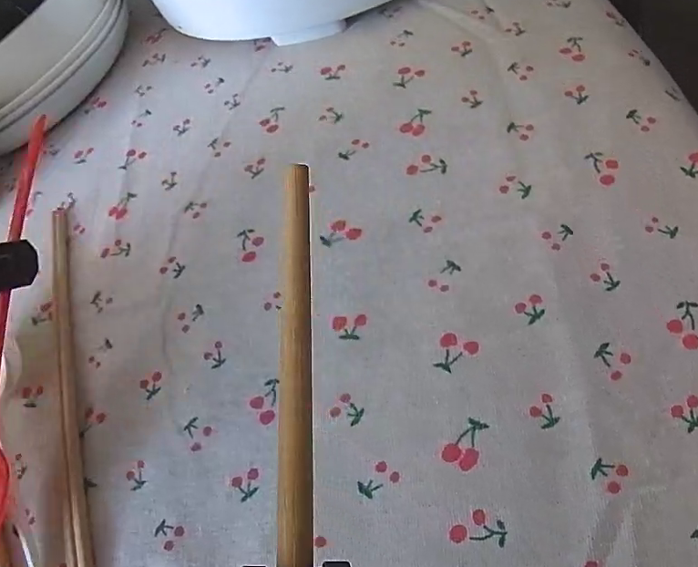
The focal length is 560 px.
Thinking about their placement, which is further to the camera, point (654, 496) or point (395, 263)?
point (395, 263)

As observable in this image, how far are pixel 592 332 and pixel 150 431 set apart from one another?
16.9cm

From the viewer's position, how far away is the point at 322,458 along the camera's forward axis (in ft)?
0.737

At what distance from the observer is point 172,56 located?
0.404 metres

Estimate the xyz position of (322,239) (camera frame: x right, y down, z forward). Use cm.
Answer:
(-1.1, -1.8, 28.1)

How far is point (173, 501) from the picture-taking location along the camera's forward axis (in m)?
0.231

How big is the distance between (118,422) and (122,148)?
17.4 centimetres

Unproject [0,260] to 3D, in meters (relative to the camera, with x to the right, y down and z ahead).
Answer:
(-0.098, -0.010, 0.174)

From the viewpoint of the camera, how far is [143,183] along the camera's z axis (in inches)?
13.38

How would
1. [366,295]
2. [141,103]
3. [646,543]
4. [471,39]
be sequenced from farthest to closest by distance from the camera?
[141,103] > [471,39] > [366,295] > [646,543]

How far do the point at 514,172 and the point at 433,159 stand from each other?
36mm

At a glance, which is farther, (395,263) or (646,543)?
(395,263)

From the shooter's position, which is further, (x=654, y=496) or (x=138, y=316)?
(x=138, y=316)

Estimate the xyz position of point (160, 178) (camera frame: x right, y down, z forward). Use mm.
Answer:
(-95, -56, 337)

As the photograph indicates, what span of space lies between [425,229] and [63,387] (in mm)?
168

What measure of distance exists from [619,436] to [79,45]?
357 mm

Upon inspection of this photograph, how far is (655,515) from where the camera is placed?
0.179m

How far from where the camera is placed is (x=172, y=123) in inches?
14.24

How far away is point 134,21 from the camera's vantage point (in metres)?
0.446

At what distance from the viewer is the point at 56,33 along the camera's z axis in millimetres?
357

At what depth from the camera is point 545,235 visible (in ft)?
0.821

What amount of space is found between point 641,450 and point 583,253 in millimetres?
78

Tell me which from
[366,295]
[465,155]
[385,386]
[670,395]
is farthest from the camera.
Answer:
[465,155]
